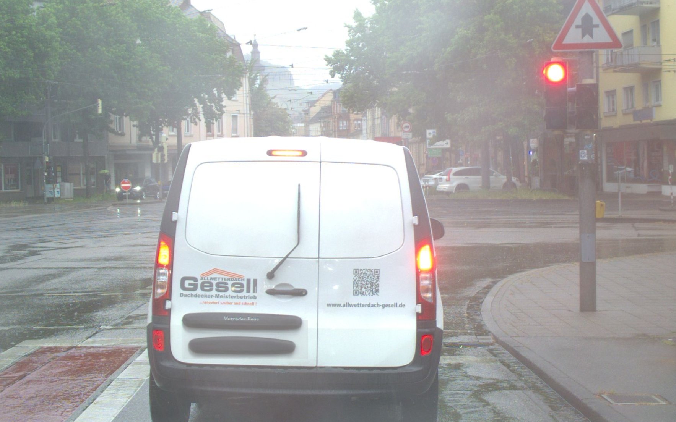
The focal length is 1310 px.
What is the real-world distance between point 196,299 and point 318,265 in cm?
72

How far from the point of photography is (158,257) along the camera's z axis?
746 centimetres

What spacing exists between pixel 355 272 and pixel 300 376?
2.14 feet

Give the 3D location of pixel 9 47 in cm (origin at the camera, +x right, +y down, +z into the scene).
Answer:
(-1936, -960, 7707)

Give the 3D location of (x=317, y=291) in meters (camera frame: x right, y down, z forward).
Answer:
(-0.12, 0.45, 7.42)

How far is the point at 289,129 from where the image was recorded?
24.5 ft

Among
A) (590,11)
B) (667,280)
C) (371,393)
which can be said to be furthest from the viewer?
(590,11)

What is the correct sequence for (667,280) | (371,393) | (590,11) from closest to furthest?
(371,393) < (667,280) < (590,11)

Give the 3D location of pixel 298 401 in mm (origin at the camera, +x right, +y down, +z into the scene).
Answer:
(-225, 1070, 7383)

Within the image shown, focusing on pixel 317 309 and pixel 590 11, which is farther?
pixel 590 11

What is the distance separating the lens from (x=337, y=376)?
739cm

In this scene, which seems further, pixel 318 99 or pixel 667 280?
pixel 667 280

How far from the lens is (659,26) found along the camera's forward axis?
1228cm

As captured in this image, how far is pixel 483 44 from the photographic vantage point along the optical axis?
61805 mm

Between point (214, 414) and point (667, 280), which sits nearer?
point (214, 414)

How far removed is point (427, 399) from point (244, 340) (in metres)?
1.09

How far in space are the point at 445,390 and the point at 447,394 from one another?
82 millimetres

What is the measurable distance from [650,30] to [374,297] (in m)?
5.99

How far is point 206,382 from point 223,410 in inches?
8.0

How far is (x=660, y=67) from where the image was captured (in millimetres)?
12300

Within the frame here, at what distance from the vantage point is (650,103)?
1233 cm

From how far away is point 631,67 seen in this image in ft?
40.5

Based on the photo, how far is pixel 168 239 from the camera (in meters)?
7.47
